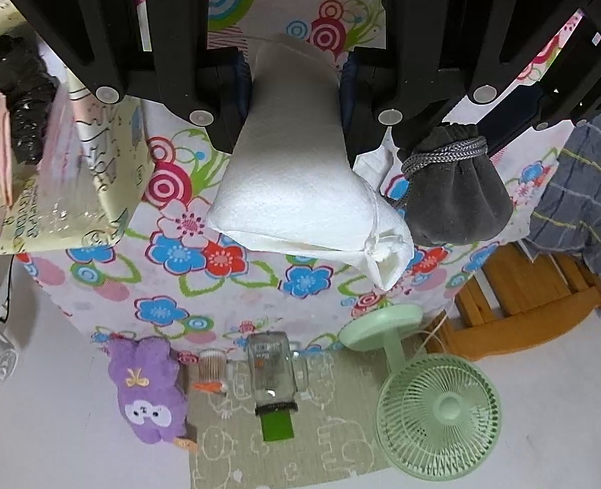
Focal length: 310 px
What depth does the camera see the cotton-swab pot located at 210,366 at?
roughly 532 mm
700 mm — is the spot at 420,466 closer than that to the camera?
yes
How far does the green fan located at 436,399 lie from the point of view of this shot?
roughly 386 mm
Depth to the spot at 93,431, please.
roughly 463 mm
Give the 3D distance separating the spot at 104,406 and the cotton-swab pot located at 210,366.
roughly 280 mm
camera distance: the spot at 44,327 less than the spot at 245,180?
no
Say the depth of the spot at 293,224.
roughly 90 mm
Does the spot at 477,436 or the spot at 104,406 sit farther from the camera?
the spot at 104,406
